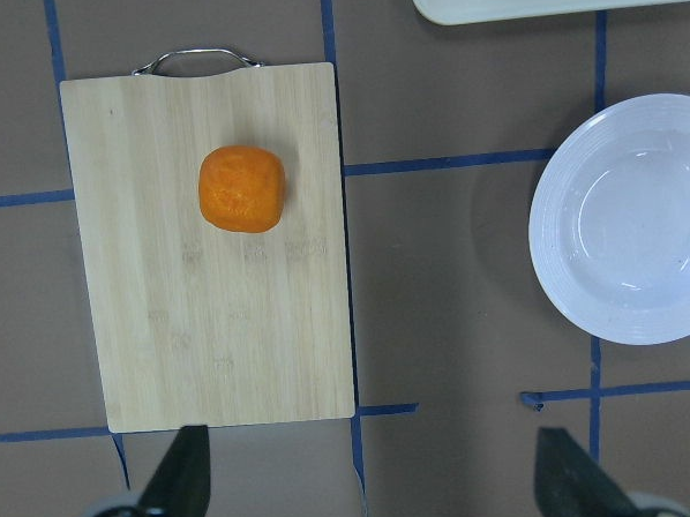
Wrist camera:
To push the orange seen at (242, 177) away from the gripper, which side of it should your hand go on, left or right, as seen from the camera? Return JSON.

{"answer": "right"}

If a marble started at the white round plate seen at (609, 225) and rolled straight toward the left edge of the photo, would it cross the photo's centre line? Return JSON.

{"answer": "yes"}

